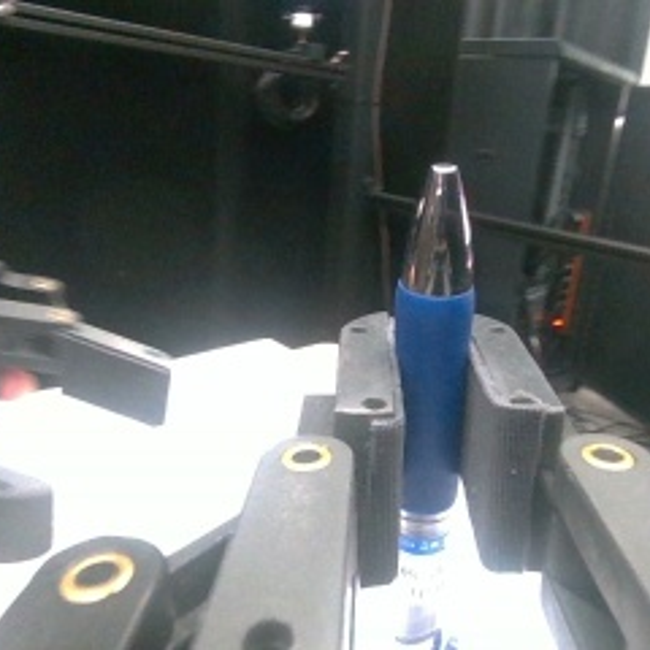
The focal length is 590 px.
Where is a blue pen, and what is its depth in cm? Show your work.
Pixel: (434, 291)
Edge pixels: (396, 339), (467, 339)
Apparent size = 467 − 396 = 71 px
Physical size ≈ 1.1 cm
Distance = focal length × physical size ÷ apparent size = 590 × 1.1 ÷ 71 = 9.1 cm
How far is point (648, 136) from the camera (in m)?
1.836
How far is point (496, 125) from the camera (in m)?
1.458
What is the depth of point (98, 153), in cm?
107.3
